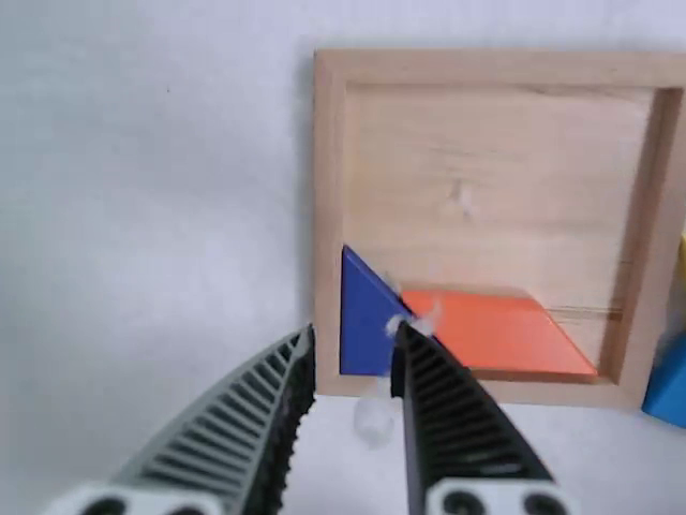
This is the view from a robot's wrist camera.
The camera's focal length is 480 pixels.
If I drew a straight line from the tray near (330, 162) to the spot at (177, 74), how long would it be? -> ~5.6 cm
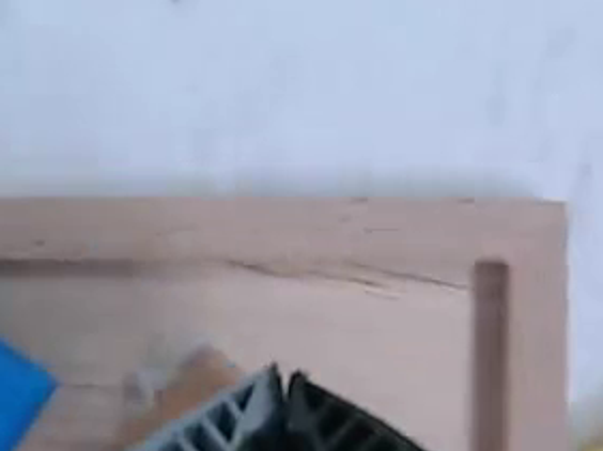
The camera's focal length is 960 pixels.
If I drew a straight line from the square wooden tray near (178, 229) to the spot at (328, 144), how long would it be? -> ~2.8 cm
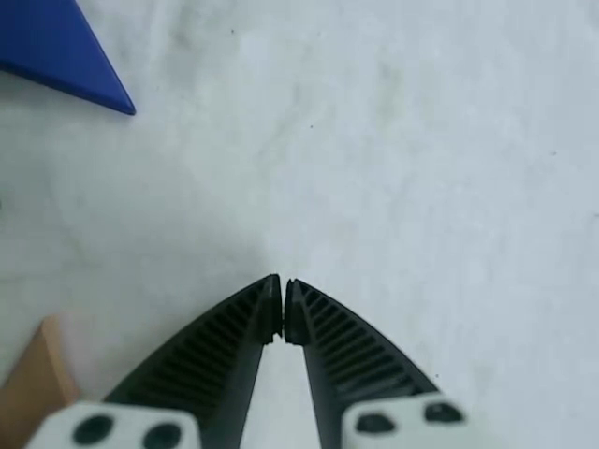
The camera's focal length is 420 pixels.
If I drew a straight line from the dark blue triangle near (56, 48) to the tan triangle near (33, 387), how long would it be? -> ~9.0 cm
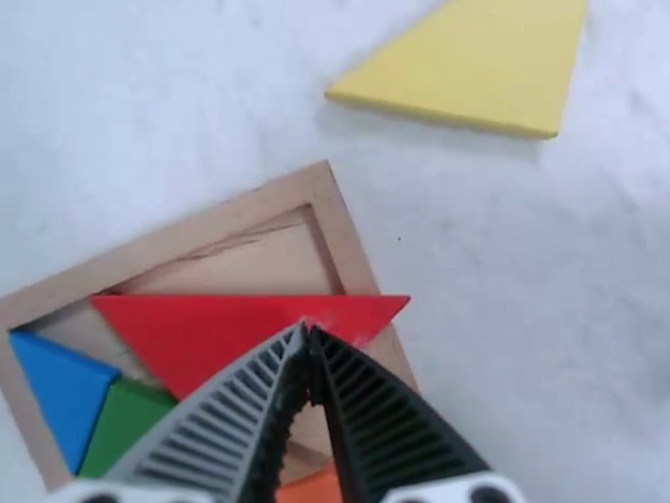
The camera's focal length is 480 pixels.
If I drew a straight line from the red triangle near (208, 330) to the square wooden tray near (341, 226), how long would it be? -> ~5.0 cm
